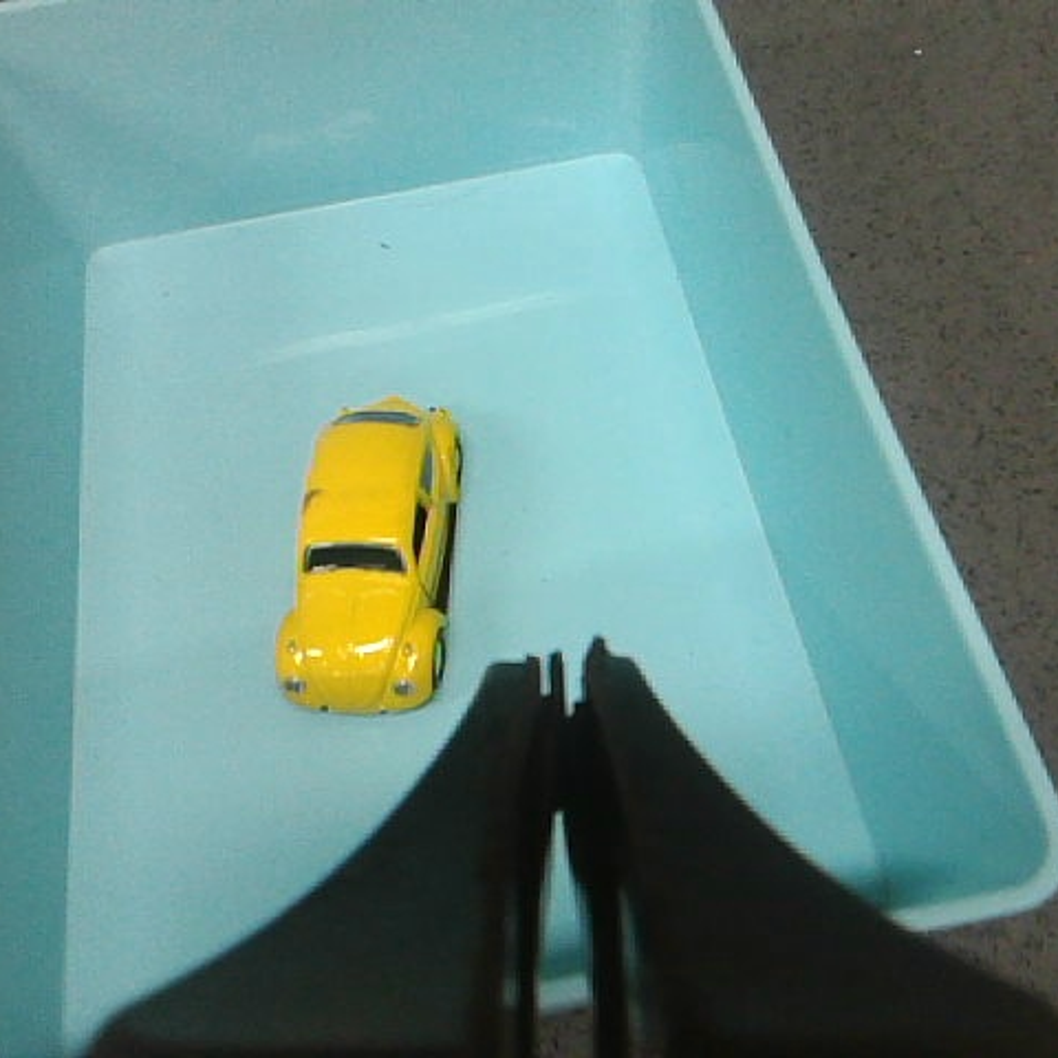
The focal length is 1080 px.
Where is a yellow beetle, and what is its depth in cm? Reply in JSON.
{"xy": [364, 627], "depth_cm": 30.7}
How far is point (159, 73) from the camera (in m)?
0.361
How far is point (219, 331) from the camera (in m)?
0.397
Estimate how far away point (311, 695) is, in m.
0.308
